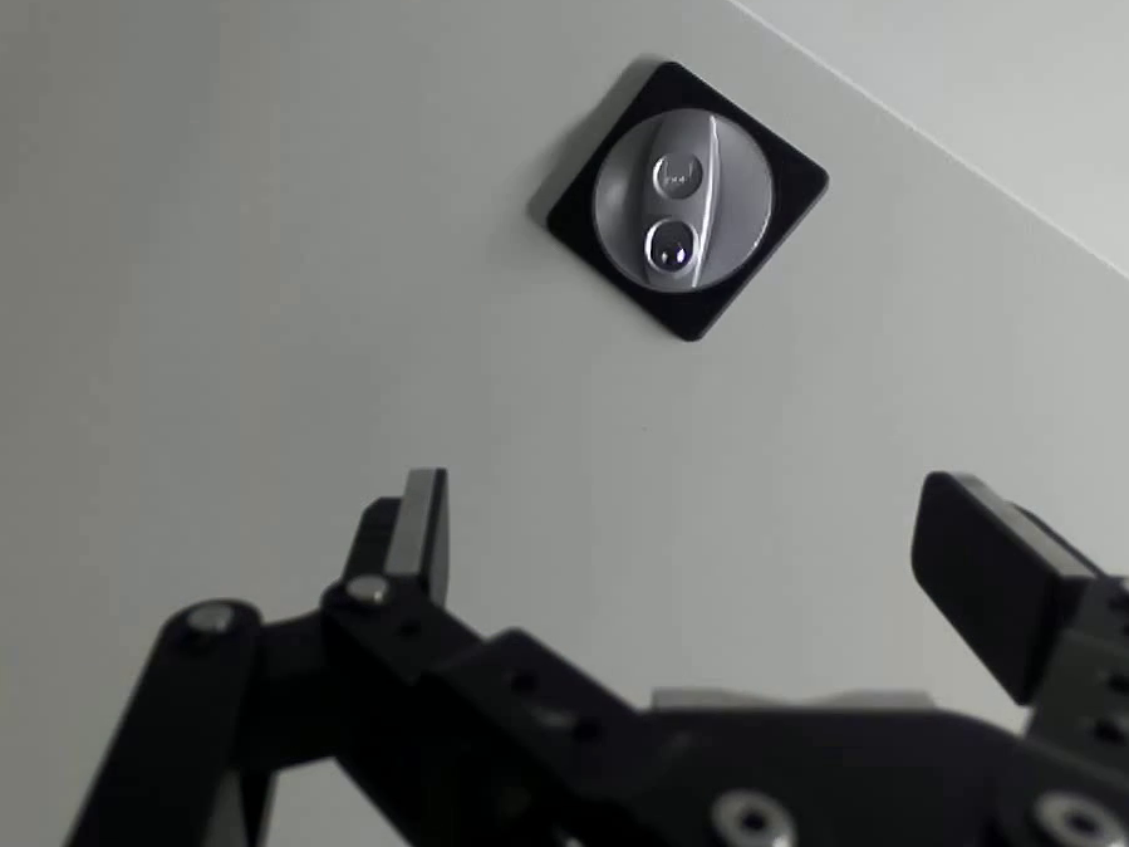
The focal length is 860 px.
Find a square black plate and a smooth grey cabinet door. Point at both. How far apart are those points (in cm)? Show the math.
Square black plate: pixel (692, 314), depth ≈ 38.8 cm
Smooth grey cabinet door: pixel (220, 321), depth ≈ 46.1 cm
Gap across the image ≈ 23.7 cm
Depth gap = 46.1 − 38.8 = 7.3 cm
Distance = √(gap across the image² + depth gap²) = √(23.7² + 7.3²) = 24.8 cm
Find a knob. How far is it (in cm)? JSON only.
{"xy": [685, 199], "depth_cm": 37.3}
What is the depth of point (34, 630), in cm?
50.4
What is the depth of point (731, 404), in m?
0.387
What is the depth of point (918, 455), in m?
0.364
